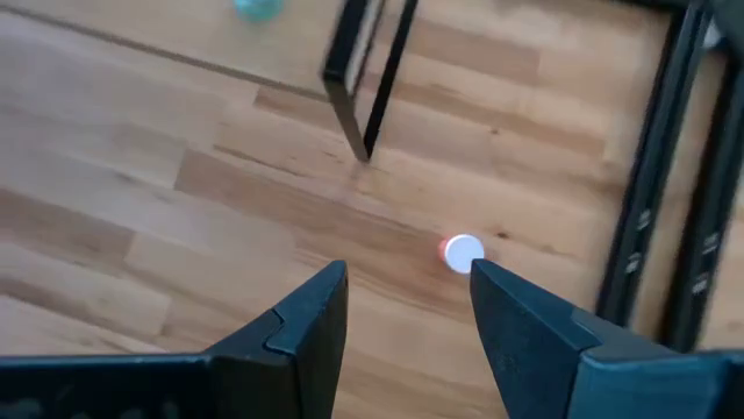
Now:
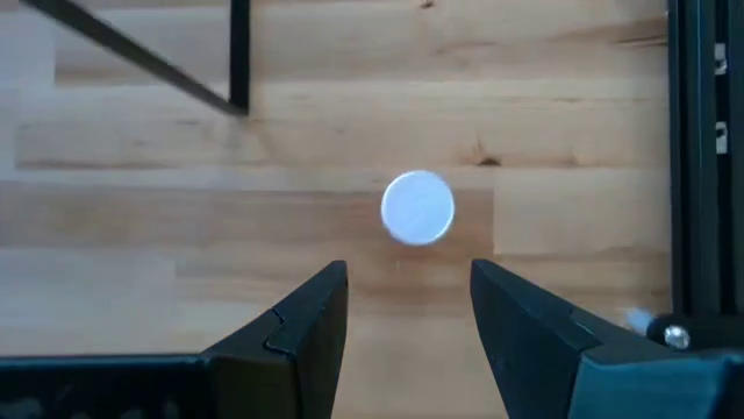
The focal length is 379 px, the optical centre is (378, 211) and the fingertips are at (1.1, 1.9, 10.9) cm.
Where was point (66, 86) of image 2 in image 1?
[260, 109]
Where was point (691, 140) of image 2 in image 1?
[619, 257]
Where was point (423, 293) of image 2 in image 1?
[441, 300]
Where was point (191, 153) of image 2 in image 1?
[325, 173]
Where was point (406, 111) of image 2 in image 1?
[464, 190]
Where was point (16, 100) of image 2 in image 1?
[223, 107]
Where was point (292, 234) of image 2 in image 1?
[375, 243]
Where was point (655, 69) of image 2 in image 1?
[611, 211]
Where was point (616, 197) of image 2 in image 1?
[568, 277]
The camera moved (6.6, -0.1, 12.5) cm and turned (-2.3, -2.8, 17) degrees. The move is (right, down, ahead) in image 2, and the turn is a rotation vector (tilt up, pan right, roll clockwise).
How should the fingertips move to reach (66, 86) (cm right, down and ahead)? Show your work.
Same point in image 1: (260, 109)
Lens distortion: small
With the camera's turn undone = (260, 109) rotated by (2.3, 2.8, -17) degrees = (252, 131)
Parallax in x = 252 - 66 = 186 px
Pixels from centre = 252 - 378 = -126 px
Depth = (focal length * move right - pixels from centre * move ahead) / parallax = (379 * 6.6 - (-126) * 12.5) / 186 = (2501.4 - (-1575)) / 186 = 4076.4 / 186 = 21.9 cm
Right of the camera ≈ -18.3 cm
Down from the camera ≈ -7.3 cm
From the fingertips = (right, down, depth) - fingertips = (-18.3, -7.3, 21.9) - (1.1, 1.9, 10.9) = (-19.4, -9.2, 11.0) cm
If I closed now, would that point be between the fingertips? no
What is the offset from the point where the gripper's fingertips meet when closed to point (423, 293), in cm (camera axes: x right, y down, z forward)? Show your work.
Same point in image 1: (441, 300)
Lens distortion: small
With the camera's turn undone = (441, 300) rotated by (2.3, 2.8, -17) degrees = (481, 260)
Parallax in x = 481 - 423 = 58 px
Pixels from centre = 481 - 378 = 103 px
Depth = (focal length * move right - pixels from centre * move ahead) / parallax = (379 * 6.6 - 103 * 12.5) / 58 = (2501.4 - 1287.5) / 58 = 1213.9 / 58 = 20.9 cm
Right of the camera = (x - centre x) * depth / focal length = (423 - 378) * 20.9 / 379 = 2.5 cm
Down from the camera = (y - centre y) * depth / focal length = (293 - 211) * 20.9 / 379 = 4.5 cm
From the fingertips = (right, down, depth) - fingertips = (2.5, 4.5, 20.9) - (1.1, 1.9, 10.9) = (1.4, 2.6, 10.0) cm
If I closed now, would that point be between the fingertips? no
